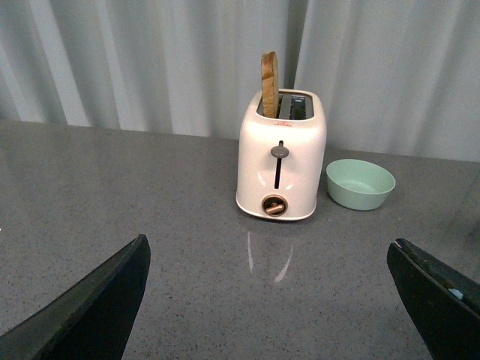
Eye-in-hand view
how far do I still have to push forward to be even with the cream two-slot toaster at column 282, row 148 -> 28.3 cm more.
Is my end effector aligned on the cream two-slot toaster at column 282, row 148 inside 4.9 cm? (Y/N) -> N
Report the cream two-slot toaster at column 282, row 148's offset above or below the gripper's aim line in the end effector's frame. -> It's 8.5 cm down.
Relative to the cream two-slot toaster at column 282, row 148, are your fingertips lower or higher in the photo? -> In the photo, the fingertips appear lower than the cream two-slot toaster at column 282, row 148.
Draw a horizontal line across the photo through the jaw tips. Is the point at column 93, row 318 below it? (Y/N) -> Y.
